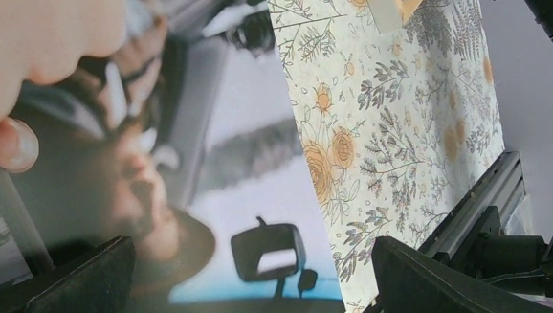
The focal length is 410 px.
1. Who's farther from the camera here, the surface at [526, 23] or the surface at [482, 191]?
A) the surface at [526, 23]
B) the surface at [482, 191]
A
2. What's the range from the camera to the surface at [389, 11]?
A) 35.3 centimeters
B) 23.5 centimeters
A
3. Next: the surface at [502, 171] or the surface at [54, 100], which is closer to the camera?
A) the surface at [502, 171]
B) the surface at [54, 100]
B
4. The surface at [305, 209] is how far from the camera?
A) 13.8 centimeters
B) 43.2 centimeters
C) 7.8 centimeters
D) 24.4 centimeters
D
